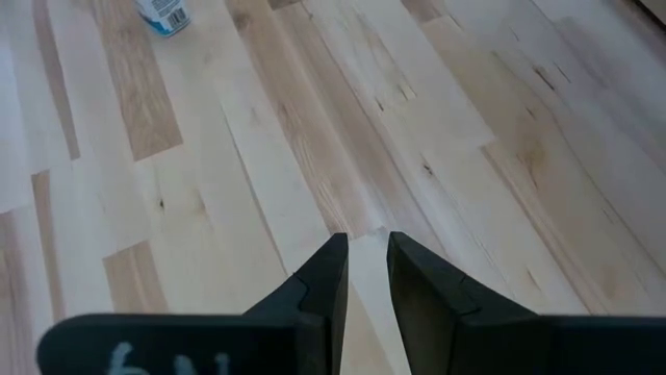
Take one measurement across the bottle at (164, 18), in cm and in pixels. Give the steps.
True size ≈ 4.4 cm
Edges: (143, 18), (189, 18)
Size in pixels = 189 - 143 = 46 px
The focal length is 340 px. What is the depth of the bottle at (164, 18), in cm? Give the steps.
Distance = focal length · true size / size in pixels = 340 · 4.4 / 46 = 32.5 cm
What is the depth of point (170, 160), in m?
0.30
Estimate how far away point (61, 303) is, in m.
0.26
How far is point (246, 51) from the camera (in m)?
0.34
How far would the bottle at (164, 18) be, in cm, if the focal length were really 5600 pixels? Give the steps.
Distance = focal length · true size / size in pixels = 5600 · 4.4 / 46 = 535.7 cm
